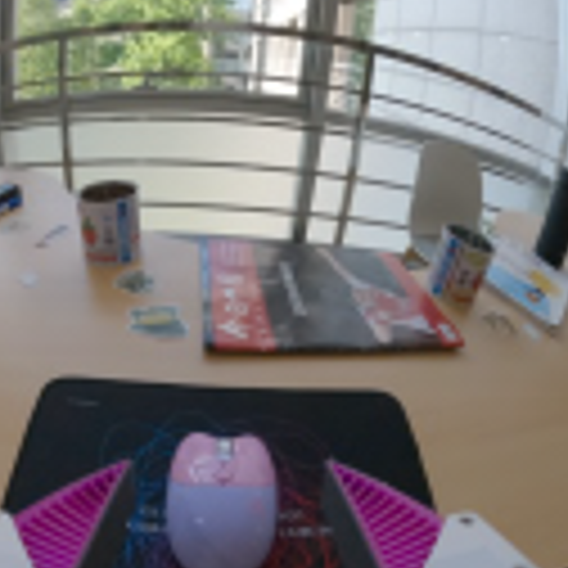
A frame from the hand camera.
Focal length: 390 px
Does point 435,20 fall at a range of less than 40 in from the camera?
No

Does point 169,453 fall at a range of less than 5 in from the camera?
No

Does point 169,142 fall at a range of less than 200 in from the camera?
Yes

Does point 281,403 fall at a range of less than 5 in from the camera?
No

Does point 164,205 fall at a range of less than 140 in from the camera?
Yes

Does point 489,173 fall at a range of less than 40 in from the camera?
No

